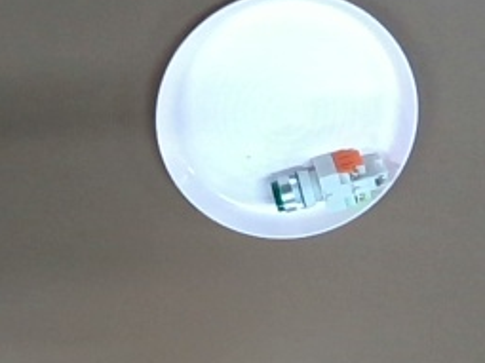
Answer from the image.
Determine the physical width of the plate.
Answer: Roughly 18.5 cm
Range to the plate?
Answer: Roughly 51.9 cm
